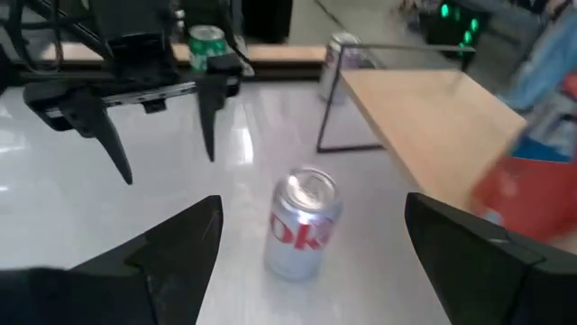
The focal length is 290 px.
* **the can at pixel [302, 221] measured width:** 0.06 metres
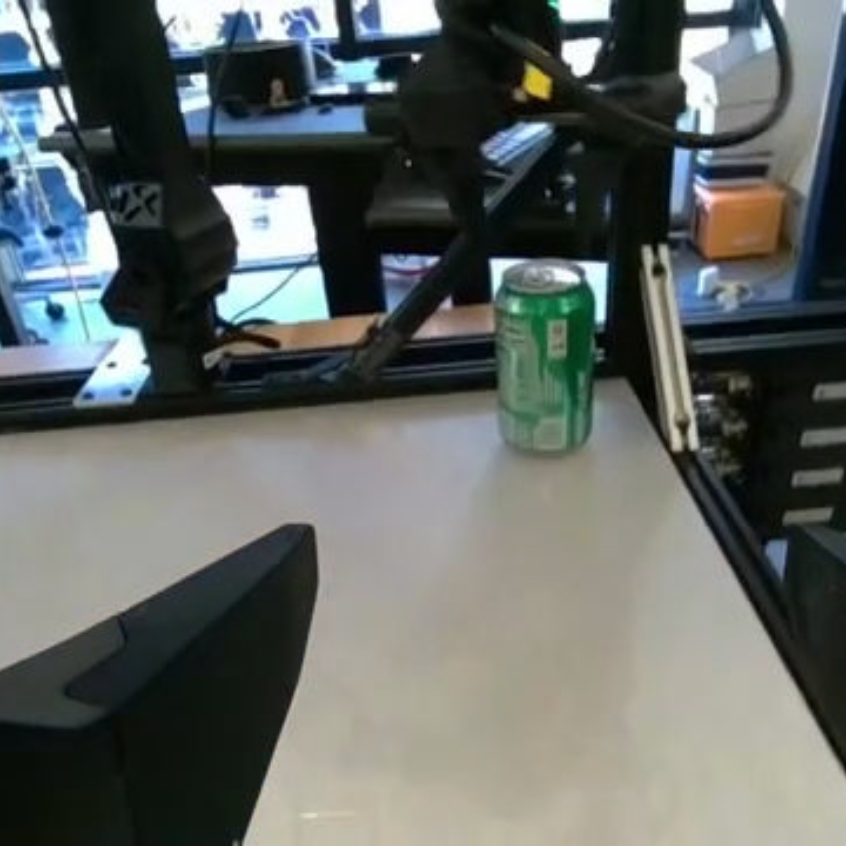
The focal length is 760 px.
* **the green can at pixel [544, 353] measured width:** 0.06 metres
